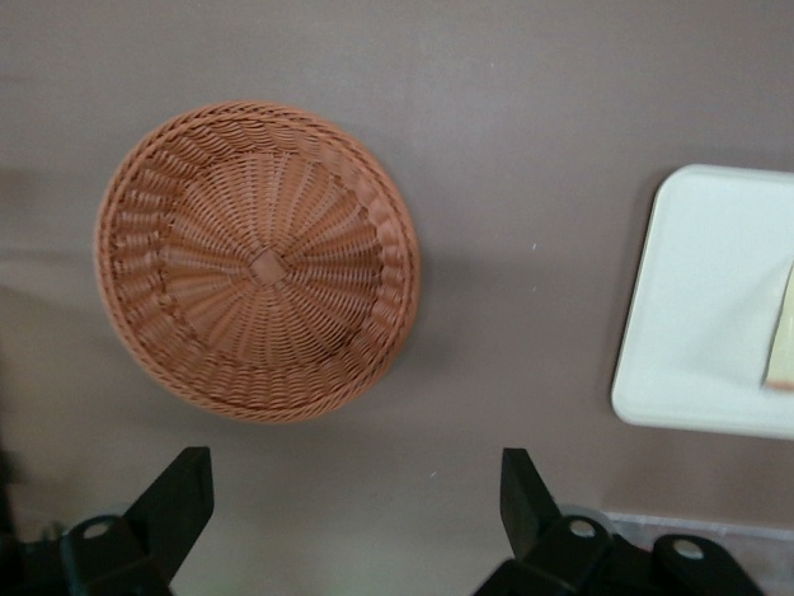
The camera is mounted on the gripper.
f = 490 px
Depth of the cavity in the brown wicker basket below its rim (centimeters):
4.5 centimeters
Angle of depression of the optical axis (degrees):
75 deg
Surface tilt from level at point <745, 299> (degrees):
0 deg
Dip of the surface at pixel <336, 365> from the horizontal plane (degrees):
59 deg
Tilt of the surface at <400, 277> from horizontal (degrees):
63 deg
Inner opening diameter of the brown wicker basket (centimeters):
27.3 centimeters
